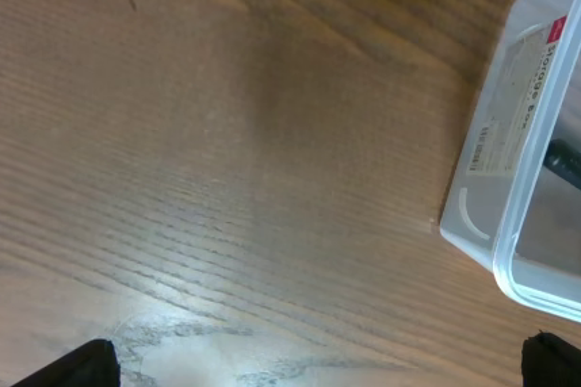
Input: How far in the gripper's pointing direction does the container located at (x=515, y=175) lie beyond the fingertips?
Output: 0.105m
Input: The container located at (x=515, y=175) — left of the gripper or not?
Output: nope
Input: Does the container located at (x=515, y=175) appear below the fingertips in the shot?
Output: nope
